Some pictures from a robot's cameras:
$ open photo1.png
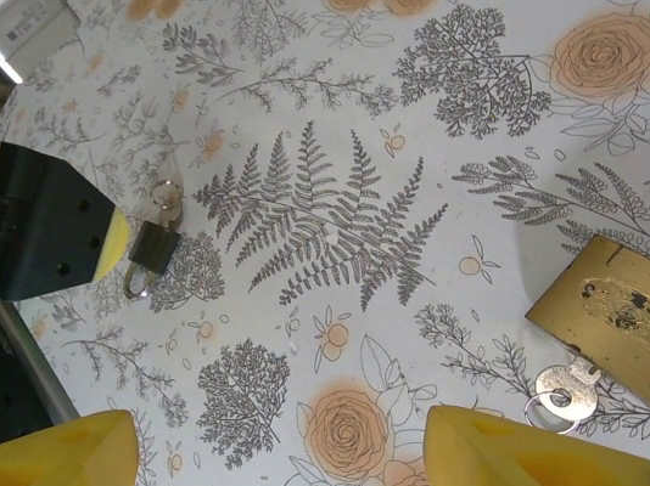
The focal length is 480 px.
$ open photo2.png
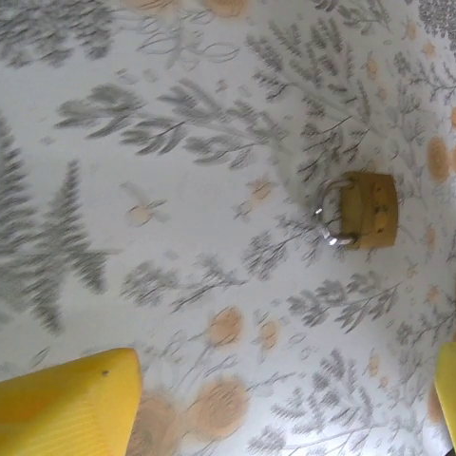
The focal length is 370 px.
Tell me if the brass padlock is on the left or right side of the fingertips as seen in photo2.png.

right

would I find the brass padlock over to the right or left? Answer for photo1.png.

right

